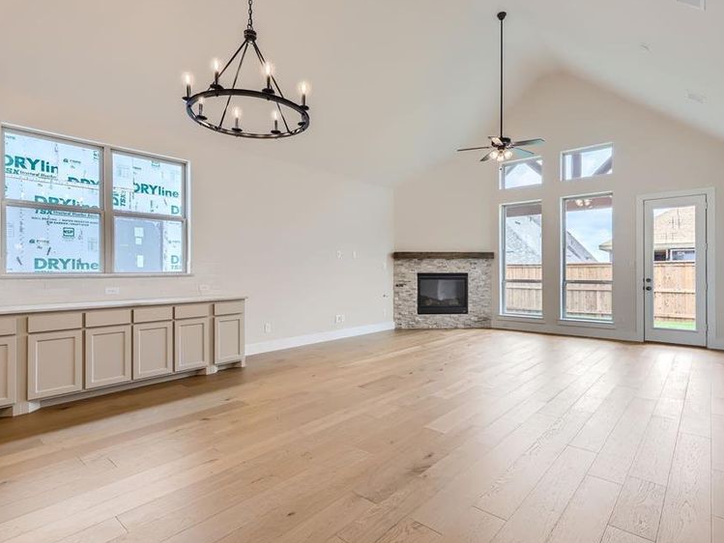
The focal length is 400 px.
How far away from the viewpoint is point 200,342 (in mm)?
4708

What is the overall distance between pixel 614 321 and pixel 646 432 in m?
4.35

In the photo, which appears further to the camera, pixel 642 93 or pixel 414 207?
pixel 414 207

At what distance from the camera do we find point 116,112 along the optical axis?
179 inches

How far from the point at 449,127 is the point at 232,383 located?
18.8 feet

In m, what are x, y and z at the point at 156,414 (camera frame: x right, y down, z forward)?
(-1.76, 1.22, 3.48)

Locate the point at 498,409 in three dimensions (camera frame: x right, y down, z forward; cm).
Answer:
(118, 119, 342)

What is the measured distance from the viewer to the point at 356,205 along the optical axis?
7588mm

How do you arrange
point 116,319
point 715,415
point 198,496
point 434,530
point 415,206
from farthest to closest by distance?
point 415,206, point 116,319, point 715,415, point 198,496, point 434,530

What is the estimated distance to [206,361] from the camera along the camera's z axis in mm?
4754

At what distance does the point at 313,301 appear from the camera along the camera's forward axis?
674 centimetres

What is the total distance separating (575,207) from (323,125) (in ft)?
15.5

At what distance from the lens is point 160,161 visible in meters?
5.09

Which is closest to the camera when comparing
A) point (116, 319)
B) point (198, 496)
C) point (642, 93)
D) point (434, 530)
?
point (434, 530)

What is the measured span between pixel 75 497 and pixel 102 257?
10.1 ft

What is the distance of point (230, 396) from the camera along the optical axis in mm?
3935

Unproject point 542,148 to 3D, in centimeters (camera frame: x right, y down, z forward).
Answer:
(337, -229, 737)

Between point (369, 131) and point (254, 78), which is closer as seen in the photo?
point (254, 78)

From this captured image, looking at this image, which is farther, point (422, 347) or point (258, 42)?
point (422, 347)

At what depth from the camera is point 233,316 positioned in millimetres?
5065

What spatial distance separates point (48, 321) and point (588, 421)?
4612 mm

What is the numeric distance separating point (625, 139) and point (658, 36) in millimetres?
3459

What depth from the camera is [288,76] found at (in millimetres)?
4798
